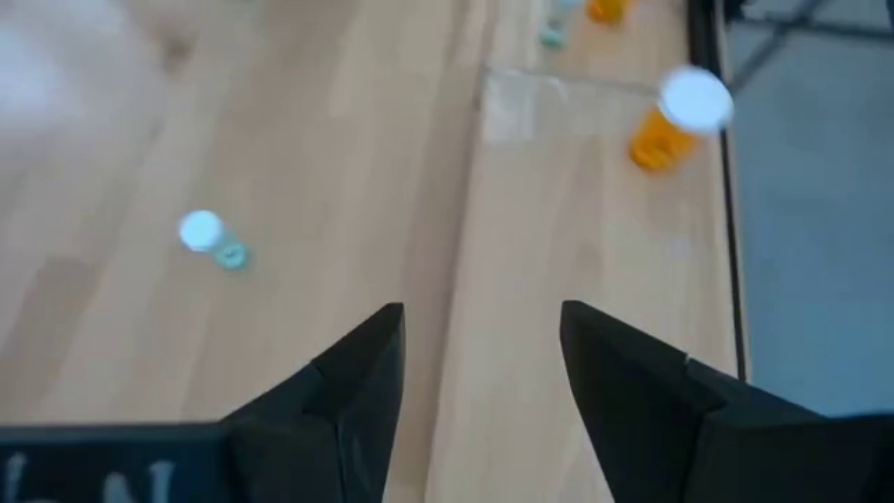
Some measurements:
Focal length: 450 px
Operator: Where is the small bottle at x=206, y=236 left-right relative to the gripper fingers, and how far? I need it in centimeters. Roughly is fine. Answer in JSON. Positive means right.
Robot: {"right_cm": -17}
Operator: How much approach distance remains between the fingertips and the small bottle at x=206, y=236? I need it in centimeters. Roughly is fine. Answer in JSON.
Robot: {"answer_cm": 19}
